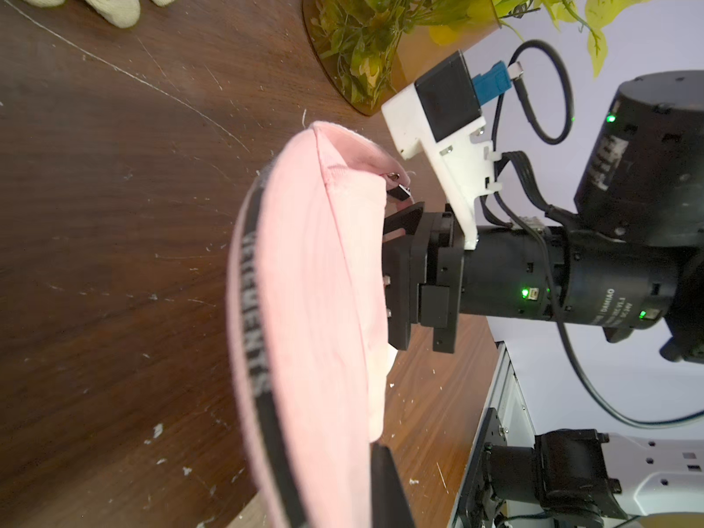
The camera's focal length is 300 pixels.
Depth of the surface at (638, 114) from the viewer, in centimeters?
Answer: About 12.7 cm from the camera.
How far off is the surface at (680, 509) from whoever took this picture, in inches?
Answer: Roughly 10.6 in.
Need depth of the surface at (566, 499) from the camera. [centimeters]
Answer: It's roughly 31.9 cm from the lens.
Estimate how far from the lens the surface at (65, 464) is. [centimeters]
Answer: It's about 11.3 cm away.
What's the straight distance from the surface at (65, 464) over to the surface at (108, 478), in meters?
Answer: Roughly 0.017 m in a straight line.
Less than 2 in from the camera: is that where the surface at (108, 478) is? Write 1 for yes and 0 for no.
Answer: 0
